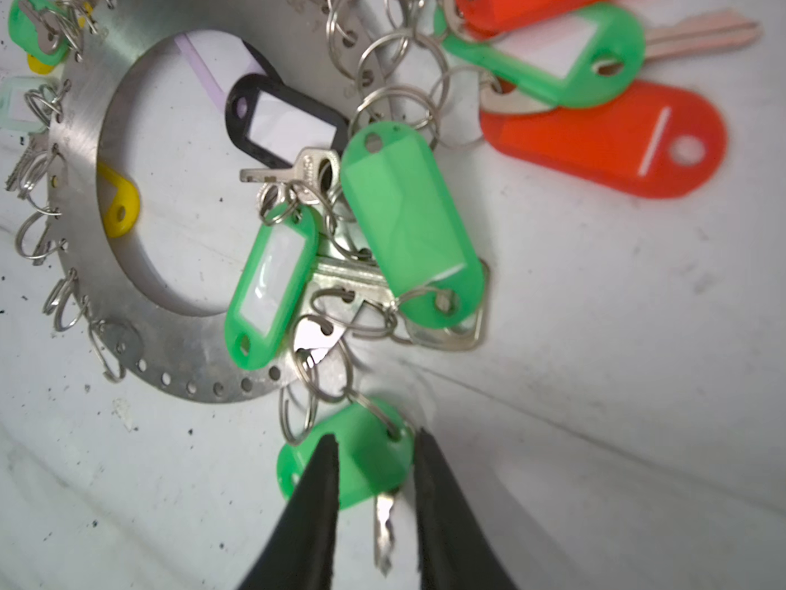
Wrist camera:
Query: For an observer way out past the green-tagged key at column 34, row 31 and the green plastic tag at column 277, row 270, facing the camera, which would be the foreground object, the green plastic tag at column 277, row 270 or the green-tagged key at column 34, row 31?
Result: The green-tagged key.
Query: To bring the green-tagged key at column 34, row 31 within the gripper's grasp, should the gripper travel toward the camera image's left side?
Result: Yes.
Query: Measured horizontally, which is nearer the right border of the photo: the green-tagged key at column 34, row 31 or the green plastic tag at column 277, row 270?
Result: The green plastic tag.
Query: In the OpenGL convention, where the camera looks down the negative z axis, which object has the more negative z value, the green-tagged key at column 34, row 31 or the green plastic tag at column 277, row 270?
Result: The green-tagged key.
